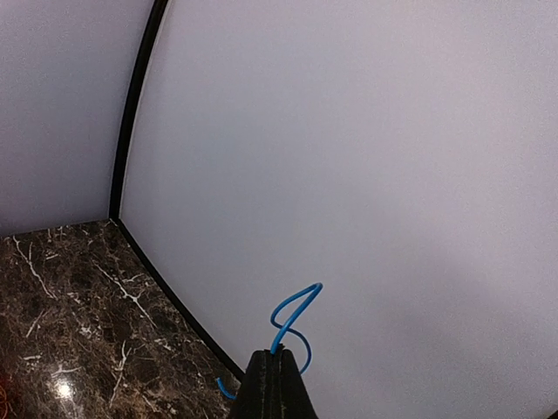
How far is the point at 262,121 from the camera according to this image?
0.52m

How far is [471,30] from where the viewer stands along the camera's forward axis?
0.28m

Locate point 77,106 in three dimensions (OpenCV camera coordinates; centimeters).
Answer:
(-54.3, -28.9, 68.4)

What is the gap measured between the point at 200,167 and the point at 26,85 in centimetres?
52.7

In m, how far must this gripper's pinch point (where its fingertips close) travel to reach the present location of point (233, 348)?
0.62

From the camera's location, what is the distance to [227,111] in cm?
57.0

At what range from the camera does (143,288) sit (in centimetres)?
72.7

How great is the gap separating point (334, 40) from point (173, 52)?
0.46m

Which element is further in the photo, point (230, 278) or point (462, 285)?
point (230, 278)

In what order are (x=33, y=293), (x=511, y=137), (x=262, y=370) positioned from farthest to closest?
(x=33, y=293), (x=511, y=137), (x=262, y=370)

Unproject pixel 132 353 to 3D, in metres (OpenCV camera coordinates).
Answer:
(-0.299, 0.309, 0.552)

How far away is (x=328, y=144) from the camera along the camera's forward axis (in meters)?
0.45

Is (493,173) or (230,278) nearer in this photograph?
(493,173)

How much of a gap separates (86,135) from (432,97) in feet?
2.86

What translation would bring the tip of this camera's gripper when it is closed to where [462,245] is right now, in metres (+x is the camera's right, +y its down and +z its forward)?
(0.251, -0.005, 0.242)

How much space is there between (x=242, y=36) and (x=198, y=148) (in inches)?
10.23

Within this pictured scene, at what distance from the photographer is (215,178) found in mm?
611

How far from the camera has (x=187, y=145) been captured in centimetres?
66.2

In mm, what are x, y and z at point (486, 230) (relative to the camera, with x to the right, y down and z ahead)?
(276, 25, 313)

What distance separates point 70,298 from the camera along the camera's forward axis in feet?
1.94

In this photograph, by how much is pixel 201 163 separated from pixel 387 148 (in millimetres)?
399

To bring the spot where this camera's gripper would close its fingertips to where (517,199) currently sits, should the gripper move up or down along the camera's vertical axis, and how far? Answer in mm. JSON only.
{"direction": "up", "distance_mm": 65}

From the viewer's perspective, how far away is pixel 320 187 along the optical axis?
1.519 feet

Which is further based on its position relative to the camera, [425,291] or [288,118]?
[288,118]

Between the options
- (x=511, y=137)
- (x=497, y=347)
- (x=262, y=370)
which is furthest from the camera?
(x=497, y=347)

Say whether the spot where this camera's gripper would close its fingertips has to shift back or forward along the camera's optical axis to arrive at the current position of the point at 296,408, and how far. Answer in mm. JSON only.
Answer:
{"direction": "back", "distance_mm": 33}

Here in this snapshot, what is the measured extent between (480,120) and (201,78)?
547 millimetres
